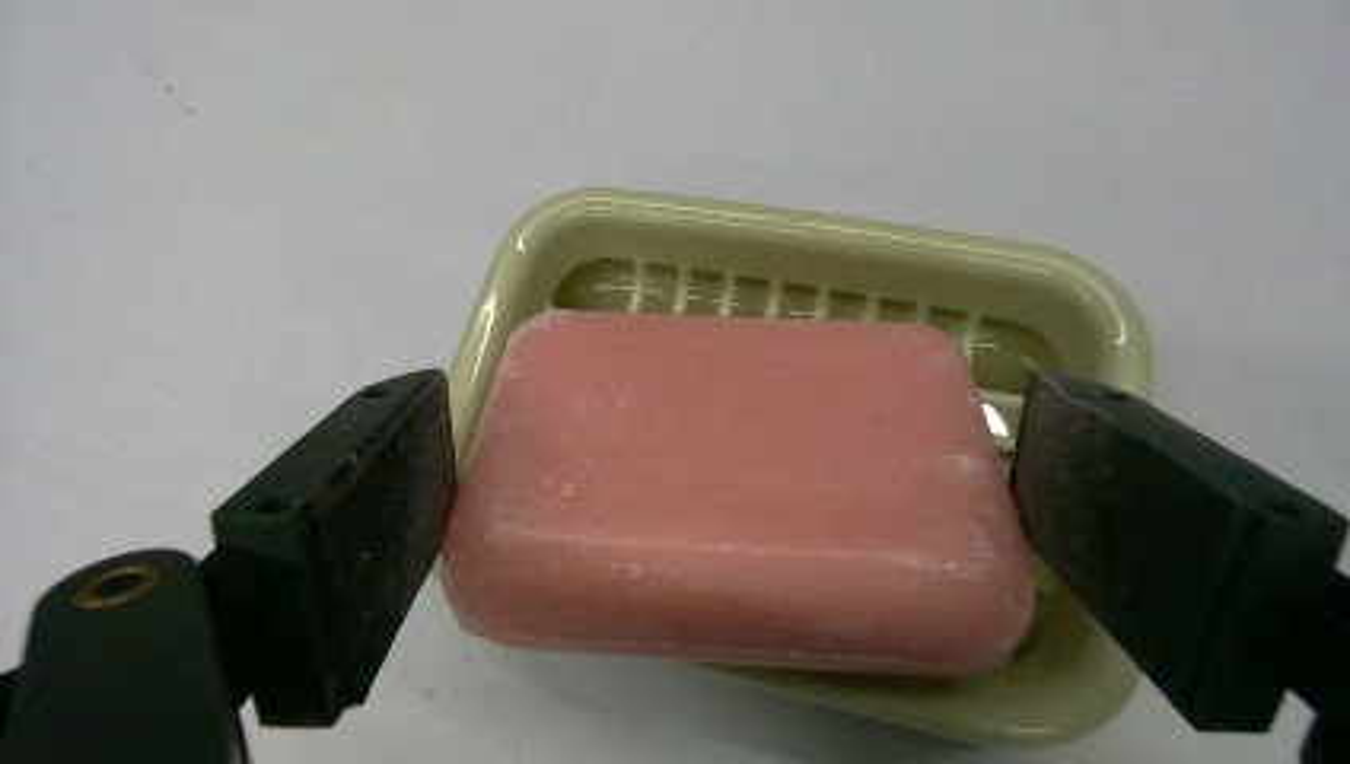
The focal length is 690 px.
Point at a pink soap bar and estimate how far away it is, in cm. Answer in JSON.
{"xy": [740, 485], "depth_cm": 8.0}
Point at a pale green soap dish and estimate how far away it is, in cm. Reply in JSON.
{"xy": [797, 224], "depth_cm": 13.4}
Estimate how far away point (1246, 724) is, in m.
0.065
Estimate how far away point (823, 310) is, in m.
0.144
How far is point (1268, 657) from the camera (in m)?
0.063
